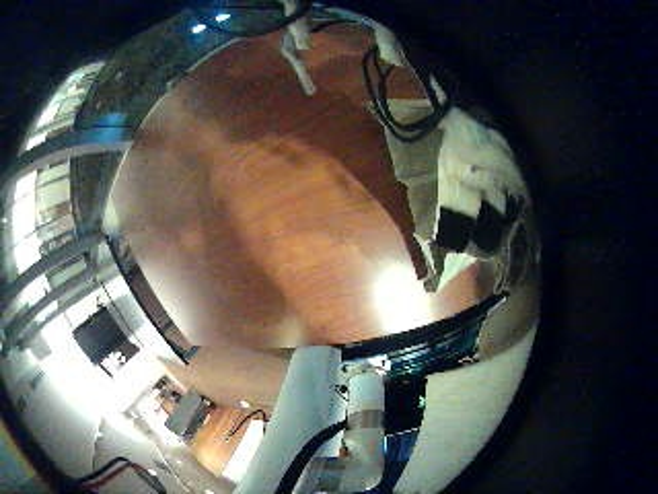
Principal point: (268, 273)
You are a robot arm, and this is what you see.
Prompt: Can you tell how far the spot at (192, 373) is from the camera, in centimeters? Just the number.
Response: 293.3

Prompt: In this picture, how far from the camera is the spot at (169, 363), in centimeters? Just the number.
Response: 341.3

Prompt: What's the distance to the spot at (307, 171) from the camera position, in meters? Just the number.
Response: 0.165

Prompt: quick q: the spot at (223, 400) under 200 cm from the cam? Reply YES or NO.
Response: NO

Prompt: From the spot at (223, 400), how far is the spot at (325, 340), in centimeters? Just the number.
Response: 456.1

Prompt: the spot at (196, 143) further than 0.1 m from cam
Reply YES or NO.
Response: YES

